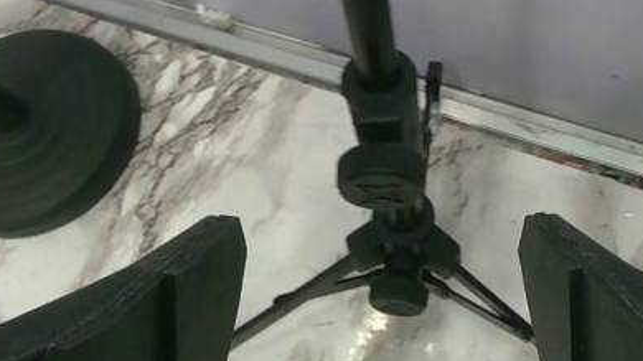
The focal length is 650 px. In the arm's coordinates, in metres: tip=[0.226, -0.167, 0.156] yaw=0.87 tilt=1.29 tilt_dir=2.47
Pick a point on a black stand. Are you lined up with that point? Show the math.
Black stand: at (28, 127)
Where the gripper would land if lowered vertically: (416, 302)
Offset right in the image ≈ -0.189 m
Offset up in the image ≈ 0.093 m
Image right, in the arm's axes = (cos(yaw), sin(yaw)) = (cos(0.87), sin(0.87)) = (0.645, 0.764)
Image up, in the arm's axes = (-sin(yaw), cos(yaw)) = (-0.764, 0.645)
Move = offset right · image right + offset up · image up = -0.189 · (0.645, 0.764) + 0.093 · (-0.764, 0.645) = (-0.193, -0.084) m
Goal = tip + move = (0.226, -0.167) + (-0.193, -0.084) = (0.033, -0.251) m
Length of the move = √((-0.193)² + (-0.084)²) = 0.210 m
Lined up (within 0.02 m)? 0.210 ≥ 0.02, so no
